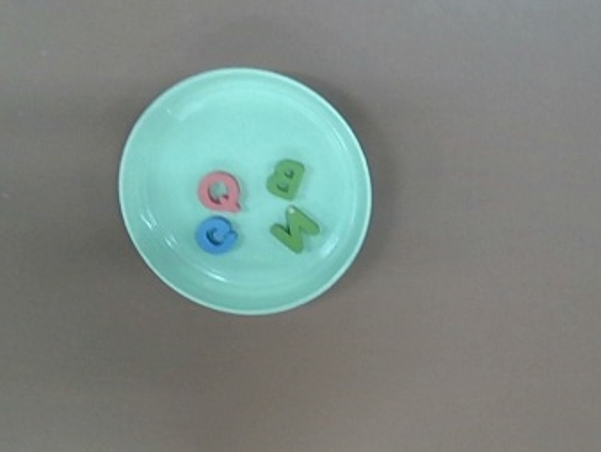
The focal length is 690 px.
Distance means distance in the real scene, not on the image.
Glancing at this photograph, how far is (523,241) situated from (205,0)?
0.318m

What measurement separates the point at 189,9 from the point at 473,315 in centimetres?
34.1

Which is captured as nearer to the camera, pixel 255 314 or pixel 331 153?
pixel 331 153

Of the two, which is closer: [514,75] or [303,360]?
[514,75]

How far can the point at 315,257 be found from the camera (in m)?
0.577

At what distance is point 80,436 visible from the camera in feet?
2.155

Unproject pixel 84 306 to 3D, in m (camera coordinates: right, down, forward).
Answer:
(-0.186, 0.071, 0.619)

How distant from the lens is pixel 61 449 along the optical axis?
0.662 metres

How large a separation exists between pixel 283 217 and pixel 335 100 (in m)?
0.105

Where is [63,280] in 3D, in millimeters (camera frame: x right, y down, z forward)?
(-203, 47, 614)

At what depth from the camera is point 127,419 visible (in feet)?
2.121

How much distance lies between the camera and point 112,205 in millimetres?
590

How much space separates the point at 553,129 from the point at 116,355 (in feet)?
1.390

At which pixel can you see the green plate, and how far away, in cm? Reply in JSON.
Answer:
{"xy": [246, 193], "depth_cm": 57.3}

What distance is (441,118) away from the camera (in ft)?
1.779

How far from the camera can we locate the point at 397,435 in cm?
62.4

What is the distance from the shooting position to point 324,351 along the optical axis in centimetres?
60.8

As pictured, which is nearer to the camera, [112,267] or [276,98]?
[276,98]
